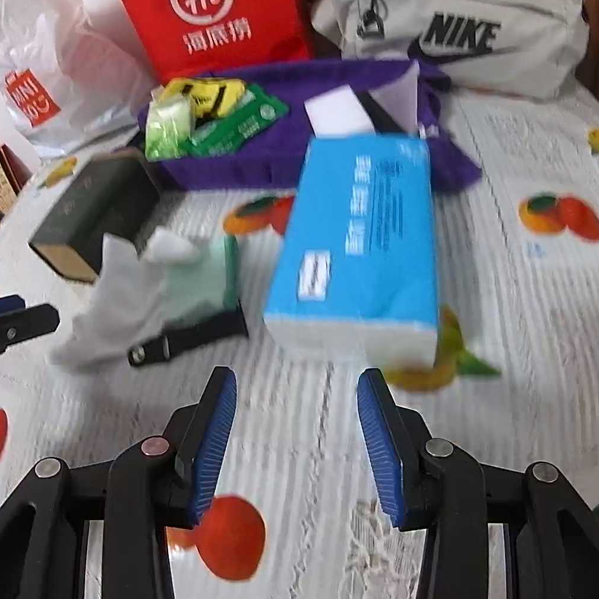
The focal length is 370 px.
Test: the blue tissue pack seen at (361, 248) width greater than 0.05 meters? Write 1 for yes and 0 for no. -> 1
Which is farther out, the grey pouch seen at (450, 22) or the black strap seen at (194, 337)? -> The grey pouch.
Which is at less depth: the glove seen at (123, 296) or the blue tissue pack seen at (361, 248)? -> The blue tissue pack.
